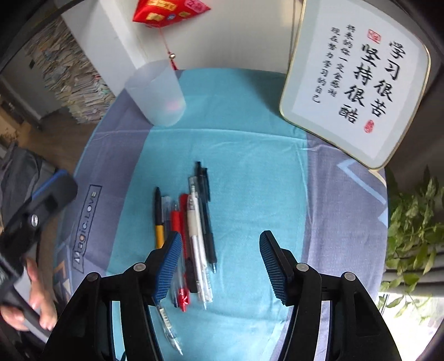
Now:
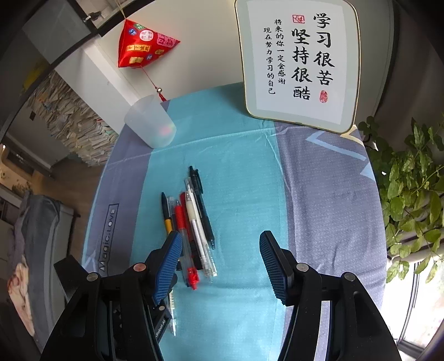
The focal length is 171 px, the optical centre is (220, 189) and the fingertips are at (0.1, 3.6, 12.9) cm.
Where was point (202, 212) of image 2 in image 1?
[207, 227]
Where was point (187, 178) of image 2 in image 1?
[192, 178]
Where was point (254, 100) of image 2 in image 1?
[292, 101]
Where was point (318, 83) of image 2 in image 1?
[369, 111]
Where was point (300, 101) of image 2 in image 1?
[343, 122]
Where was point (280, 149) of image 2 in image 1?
[309, 169]
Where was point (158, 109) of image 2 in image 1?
[170, 80]
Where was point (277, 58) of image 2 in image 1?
[335, 66]
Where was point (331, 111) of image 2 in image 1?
[370, 143]
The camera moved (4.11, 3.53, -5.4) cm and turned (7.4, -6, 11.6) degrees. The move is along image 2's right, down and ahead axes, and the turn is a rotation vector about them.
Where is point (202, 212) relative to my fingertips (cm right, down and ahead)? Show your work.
Same point in image 1: (207, 227)
Lens distortion: small
Without the rotation = (207, 227) rotated by (-7.4, 6, -11.6) degrees = (235, 251)
Parallax in y = 251 - 212 = 39 px
Pixels from centre = 251 - 189 = 62 px
Depth = (focal length · move down - pixels from centre · move ahead) / parallax = (171 · 3.53 - 62 · (-5.4)) / 39 = (603.63 - (-334.8)) / 39 = 938.43 / 39 = 24.1 cm
Right of the camera = (x - centre x) · depth / focal length = (202 - 220) · 24.1 / 171 = -2.5 cm
Down from the camera = (y - centre y) · depth / focal length = (212 - 189) · 24.1 / 171 = 3.2 cm
Offset = (right, down, depth) - fingertips = (-2.5, 3.2, 24.1) - (0.1, 3.6, 12.9) = (-2.6, -0.4, 11.2) cm
Is that point where the fingertips would close? no
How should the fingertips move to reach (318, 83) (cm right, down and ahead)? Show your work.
Same point in image 1: (369, 111)
Lens distortion: too large to triangulate
Estimated depth ≈ 19.2 cm
Right of the camera ≈ 14.9 cm
Down from the camera ≈ -16.1 cm
Offset = (right, down, depth) - fingertips = (14.9, -16.1, 19.2) - (0.1, 3.6, 12.9) = (14.8, -19.7, 6.3) cm
Is that point where the fingertips would close? no
